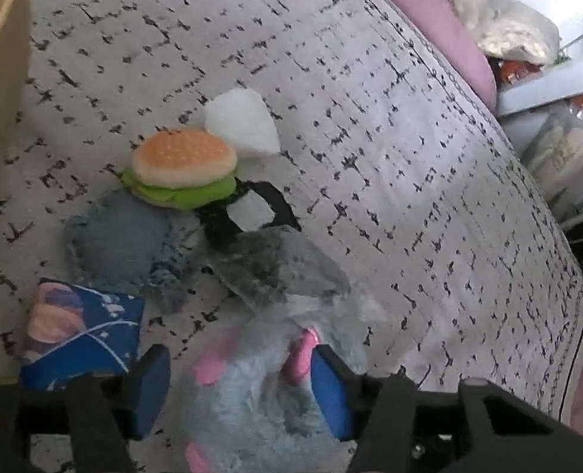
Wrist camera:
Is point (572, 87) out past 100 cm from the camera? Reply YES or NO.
NO
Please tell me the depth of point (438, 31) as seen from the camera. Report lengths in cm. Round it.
Around 54 cm.
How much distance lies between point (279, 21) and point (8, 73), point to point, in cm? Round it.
I'd say 26 cm.
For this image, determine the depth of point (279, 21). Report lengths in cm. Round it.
I'd say 36 cm.
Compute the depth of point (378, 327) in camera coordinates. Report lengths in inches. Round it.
I'd estimate 11 in.
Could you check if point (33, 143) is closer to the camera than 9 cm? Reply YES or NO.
NO
